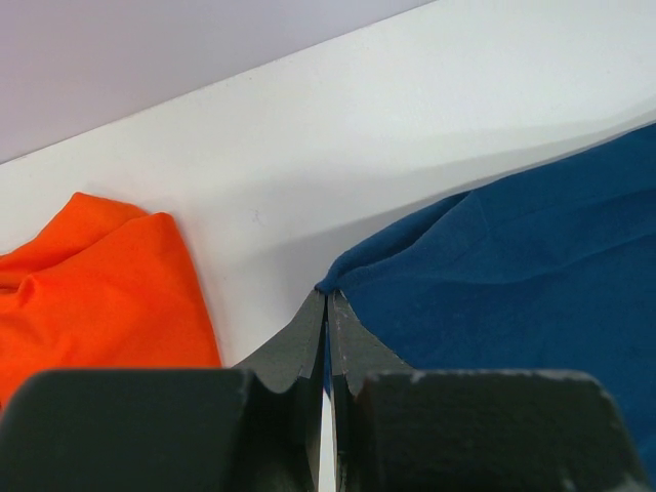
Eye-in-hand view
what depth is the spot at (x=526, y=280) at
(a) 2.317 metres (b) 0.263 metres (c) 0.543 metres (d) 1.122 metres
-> b
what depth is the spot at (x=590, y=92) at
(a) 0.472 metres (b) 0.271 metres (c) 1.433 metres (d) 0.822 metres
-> b
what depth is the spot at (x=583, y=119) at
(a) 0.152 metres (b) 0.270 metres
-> b
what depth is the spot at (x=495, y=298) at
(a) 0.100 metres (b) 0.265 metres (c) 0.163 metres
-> b
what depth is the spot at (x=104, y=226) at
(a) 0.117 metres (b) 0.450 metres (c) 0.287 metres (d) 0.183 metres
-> c
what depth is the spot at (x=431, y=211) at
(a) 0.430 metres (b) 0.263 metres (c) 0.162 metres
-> b
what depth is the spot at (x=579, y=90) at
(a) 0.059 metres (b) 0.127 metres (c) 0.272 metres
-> c
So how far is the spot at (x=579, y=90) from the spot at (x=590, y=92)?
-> 0.007 metres.
